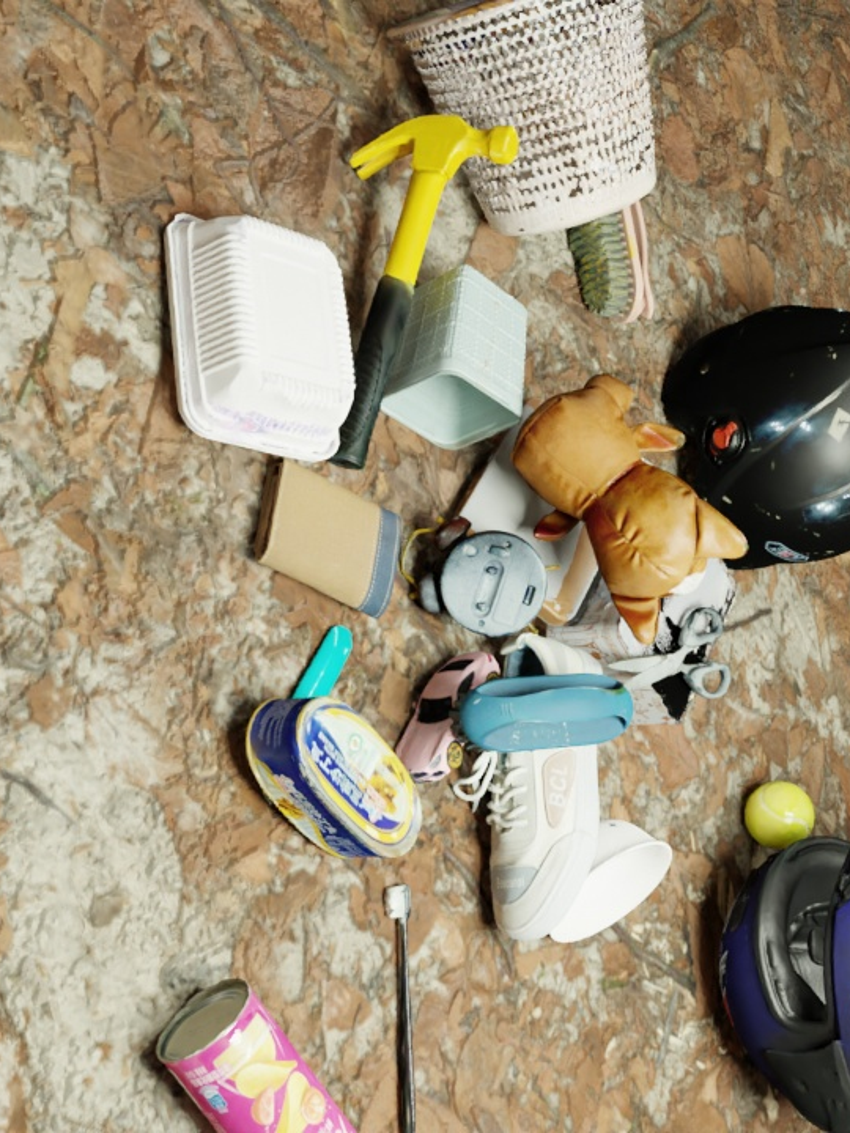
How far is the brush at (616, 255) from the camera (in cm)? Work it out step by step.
Edges: (603, 215), (630, 323)
True span across the view ≈ 10.4 cm
Span in pixels = √((630 − 603)² + (323 − 215)²) = 111 px
Focal length ≈ 1440 px
Distance from the camera = focal length × true span / span in pixels = 1440 × 10.4 / 111 = 134.9 cm
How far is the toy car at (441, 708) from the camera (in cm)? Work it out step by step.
Edges: (473, 651), (417, 781)
True span across the view ≈ 10.8 cm
Span in pixels = √((473 − 417)² + (781 − 651)²) = 142 px
Distance from the camera = focal length × true span / span in pixels = 1440 × 10.8 / 142 = 109.5 cm
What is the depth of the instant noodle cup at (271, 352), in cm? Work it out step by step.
Edges: (262, 219), (262, 453)
True span across the view ≈ 16.7 cm
Span in pixels = 453 − 219 = 234 px
Distance from the camera = focal length × true span / span in pixels = 1440 × 16.7 / 234 = 102.8 cm
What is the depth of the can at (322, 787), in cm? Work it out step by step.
Edges: (262, 703), (404, 854)
True span across the view ≈ 14.4 cm
Span in pixels = √((404 − 262)² + (854 − 703)²) = 207 px
Distance from the camera = focal length × true span / span in pixels = 1440 × 14.4 / 207 = 100.2 cm
